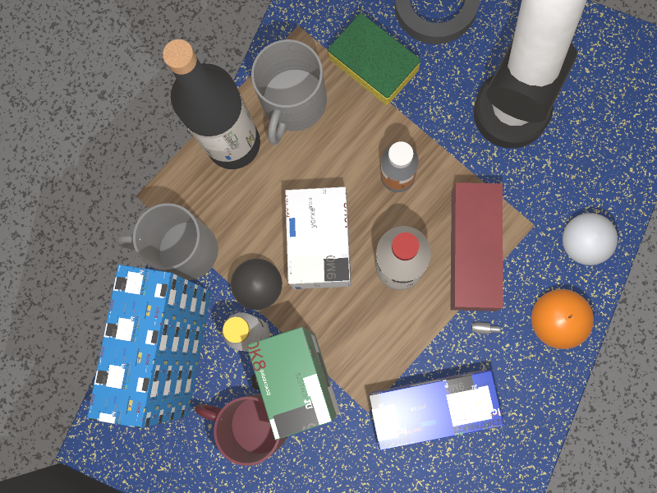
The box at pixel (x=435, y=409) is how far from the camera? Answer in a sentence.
The distance between the lens and the box at pixel (x=435, y=409) is 87.8 centimeters.
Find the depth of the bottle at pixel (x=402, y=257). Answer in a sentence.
From where the picture was taken, the bottle at pixel (x=402, y=257) is about 83.1 centimeters away.
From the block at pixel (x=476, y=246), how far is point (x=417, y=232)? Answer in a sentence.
The distance of the block at pixel (x=476, y=246) from point (x=417, y=232) is about 10.8 centimeters.
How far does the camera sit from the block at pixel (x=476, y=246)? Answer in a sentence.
From the viewpoint of this photo, the block at pixel (x=476, y=246) is 94.7 centimeters away.
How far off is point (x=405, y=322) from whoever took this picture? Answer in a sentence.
The distance from the camera to point (x=405, y=322) is 99.0 centimeters.
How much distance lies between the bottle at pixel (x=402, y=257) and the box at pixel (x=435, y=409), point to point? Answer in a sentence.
The vector from the bottle at pixel (x=402, y=257) to the box at pixel (x=435, y=409) has a length of 18.9 centimeters.
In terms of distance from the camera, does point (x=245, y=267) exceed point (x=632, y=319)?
no
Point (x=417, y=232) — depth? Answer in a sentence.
Point (x=417, y=232) is at a depth of 87.9 centimeters.
